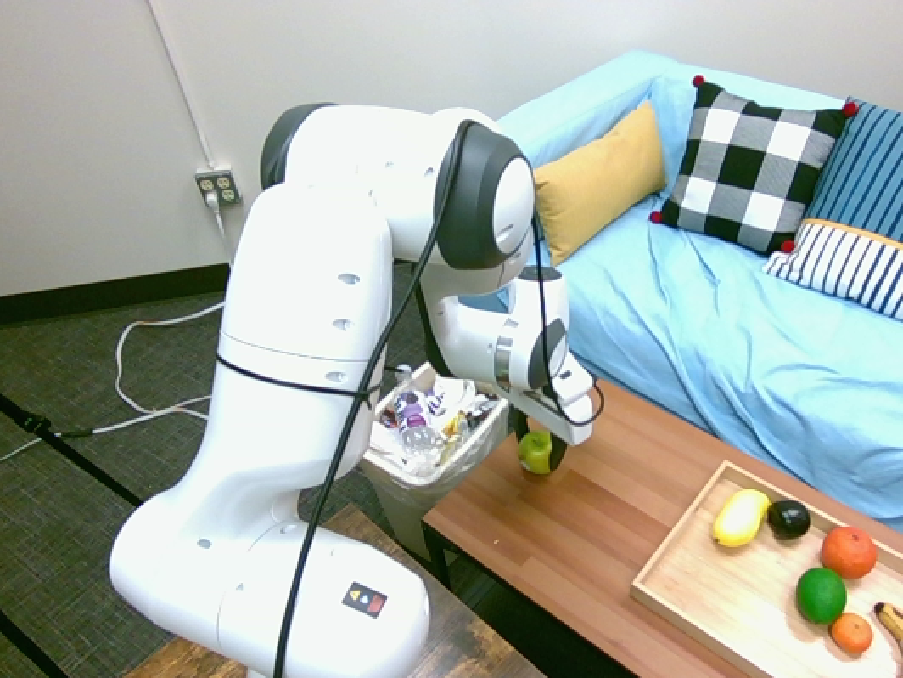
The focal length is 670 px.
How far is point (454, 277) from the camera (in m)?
0.703
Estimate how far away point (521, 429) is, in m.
1.124
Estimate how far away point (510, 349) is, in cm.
85.7
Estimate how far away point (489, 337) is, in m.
0.865
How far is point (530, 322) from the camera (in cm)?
86.7
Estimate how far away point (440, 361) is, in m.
0.885
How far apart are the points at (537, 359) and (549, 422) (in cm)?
20.1
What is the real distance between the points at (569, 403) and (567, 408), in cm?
0.9
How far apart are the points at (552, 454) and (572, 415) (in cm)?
12.8
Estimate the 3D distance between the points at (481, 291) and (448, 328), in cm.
13.9
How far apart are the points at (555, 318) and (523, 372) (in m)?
0.090
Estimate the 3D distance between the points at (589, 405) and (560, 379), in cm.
6.1
